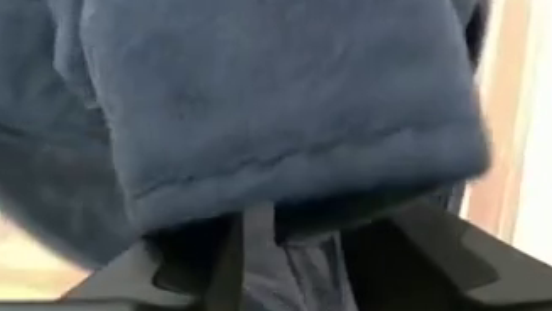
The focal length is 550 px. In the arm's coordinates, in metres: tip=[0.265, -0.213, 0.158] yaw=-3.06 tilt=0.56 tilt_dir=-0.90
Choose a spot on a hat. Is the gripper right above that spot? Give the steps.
Hat: pixel (269, 12)
Spot straight below the gripper: (301, 186)
Offset right in the picture ≈ 0.004 m
Offset up in the picture ≈ 0.027 m
Picture right, in the arm's axes = (cos(yaw), sin(yaw)) = (cos(-3.06), sin(-3.06)) = (-0.997, -0.082)
Picture up, in the arm's axes = (-sin(yaw), cos(yaw)) = (0.082, -0.997)
Move = offset right * picture right + offset up * picture up = 0.004 * (-0.997, -0.082) + 0.027 * (0.082, -0.997) = (-0.002, -0.027) m
Goal = tip + move = (0.265, -0.213) + (-0.002, -0.027) = (0.263, -0.240) m
Length of the move = sqrt((-0.002)^2 + (-0.027)^2) = 0.027 m
Lined up (within 0.02 m)? 0.027 >= 0.02, so no
